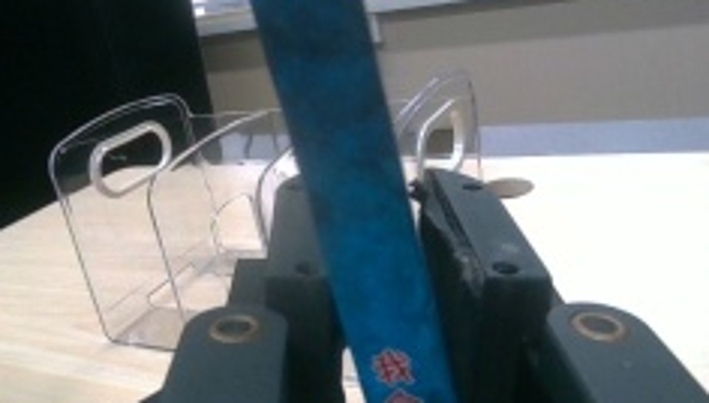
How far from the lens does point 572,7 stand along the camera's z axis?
160.4cm

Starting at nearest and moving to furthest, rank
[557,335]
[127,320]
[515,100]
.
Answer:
[557,335], [127,320], [515,100]

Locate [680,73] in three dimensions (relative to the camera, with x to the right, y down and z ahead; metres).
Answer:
(0.774, -0.306, 1.586)

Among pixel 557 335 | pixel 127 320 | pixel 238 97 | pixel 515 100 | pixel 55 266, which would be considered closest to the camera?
pixel 557 335

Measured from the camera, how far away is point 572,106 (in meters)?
1.698

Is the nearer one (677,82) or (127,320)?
(127,320)

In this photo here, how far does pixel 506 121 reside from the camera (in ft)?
5.821

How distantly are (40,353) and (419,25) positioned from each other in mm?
1480

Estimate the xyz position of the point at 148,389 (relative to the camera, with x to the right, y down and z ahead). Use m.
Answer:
(-0.127, 0.116, 0.399)

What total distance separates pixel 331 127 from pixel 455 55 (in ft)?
5.754

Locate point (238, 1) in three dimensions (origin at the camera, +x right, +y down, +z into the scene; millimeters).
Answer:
(-367, -633, 2025)

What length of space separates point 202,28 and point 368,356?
2057mm

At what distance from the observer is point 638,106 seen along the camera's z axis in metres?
1.646

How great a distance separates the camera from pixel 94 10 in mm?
1533

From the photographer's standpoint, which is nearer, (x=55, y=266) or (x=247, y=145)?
(x=247, y=145)

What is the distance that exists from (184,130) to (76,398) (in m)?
0.211

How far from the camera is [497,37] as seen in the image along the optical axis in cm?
169.5

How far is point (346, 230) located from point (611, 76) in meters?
1.720

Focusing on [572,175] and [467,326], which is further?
[572,175]

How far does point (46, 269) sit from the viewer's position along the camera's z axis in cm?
59.7

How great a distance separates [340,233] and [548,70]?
5.650ft

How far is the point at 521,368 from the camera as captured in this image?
0.264 ft

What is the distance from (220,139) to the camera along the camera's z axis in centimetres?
43.9
